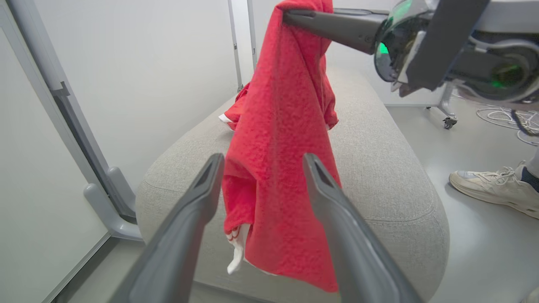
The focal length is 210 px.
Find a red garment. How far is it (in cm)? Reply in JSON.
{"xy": [287, 106], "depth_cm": 17.0}
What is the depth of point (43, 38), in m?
0.42
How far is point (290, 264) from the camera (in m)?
0.17
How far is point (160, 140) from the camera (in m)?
0.79
